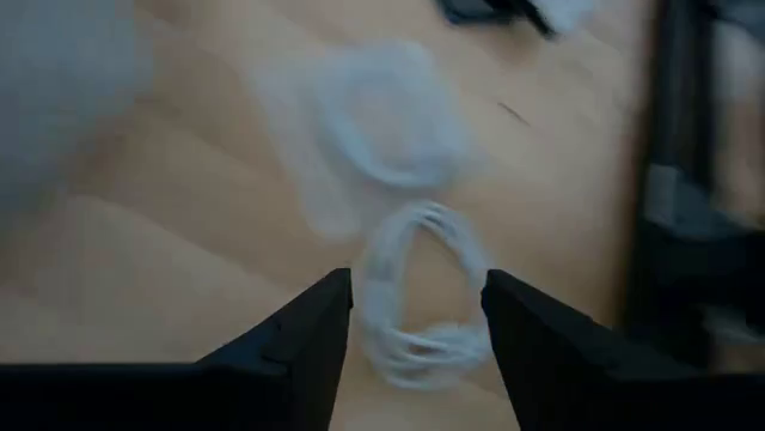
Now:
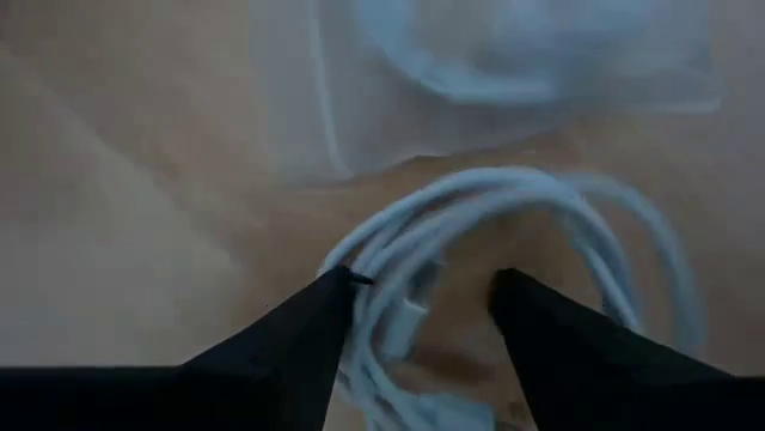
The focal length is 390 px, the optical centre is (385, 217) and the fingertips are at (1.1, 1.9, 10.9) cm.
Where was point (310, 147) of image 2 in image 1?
[332, 219]
